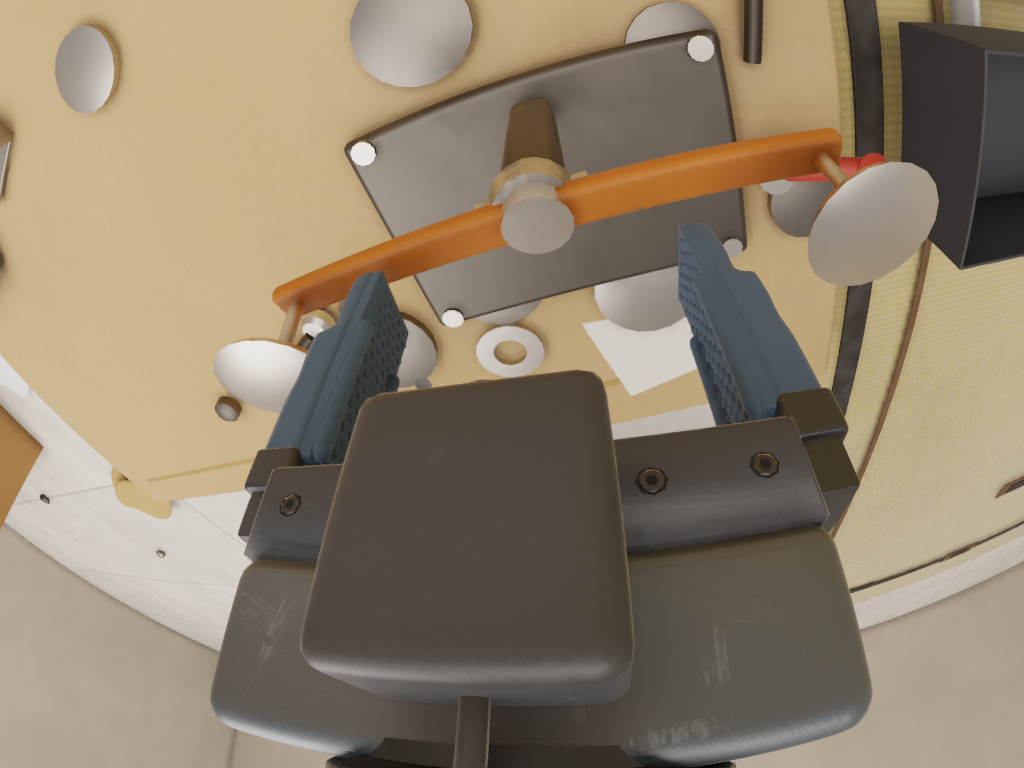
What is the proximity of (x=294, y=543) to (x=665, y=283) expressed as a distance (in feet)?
1.055

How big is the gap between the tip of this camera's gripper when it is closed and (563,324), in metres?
0.230

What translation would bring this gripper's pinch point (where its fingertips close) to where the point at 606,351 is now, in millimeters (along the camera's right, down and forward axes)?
(72, 7, 245)

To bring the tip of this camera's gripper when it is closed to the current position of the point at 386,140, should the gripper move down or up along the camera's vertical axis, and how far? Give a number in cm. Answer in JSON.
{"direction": "up", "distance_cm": 11.5}

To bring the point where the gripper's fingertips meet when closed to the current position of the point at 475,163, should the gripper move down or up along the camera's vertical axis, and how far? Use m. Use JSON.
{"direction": "up", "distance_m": 0.101}

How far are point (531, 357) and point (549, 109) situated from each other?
21.6 centimetres

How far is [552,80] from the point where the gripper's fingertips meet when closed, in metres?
0.161

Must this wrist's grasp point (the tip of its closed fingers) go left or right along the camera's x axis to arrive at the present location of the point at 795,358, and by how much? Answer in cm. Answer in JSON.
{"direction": "right", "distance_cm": 5.3}

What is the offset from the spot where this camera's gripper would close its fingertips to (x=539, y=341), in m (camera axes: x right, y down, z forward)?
(0.015, 0.000, 0.233)

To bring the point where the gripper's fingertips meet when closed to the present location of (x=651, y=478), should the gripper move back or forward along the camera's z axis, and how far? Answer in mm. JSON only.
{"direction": "back", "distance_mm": 87}

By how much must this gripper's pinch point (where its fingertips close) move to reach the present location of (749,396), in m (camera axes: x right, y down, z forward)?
(0.040, 0.036, -0.067)

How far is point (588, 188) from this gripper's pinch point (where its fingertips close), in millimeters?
35

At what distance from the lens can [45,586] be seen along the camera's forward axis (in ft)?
4.543

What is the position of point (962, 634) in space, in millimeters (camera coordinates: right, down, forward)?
(2010, 1117, 1272)

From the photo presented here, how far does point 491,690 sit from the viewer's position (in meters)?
0.037

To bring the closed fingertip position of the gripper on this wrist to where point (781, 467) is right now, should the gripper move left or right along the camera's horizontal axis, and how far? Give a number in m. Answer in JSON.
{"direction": "right", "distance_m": 0.033}

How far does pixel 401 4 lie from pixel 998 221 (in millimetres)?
448

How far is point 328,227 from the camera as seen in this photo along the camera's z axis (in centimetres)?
32.1

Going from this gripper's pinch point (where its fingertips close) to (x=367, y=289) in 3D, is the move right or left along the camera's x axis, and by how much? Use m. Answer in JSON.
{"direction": "left", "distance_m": 0.052}

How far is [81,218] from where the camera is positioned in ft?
0.970
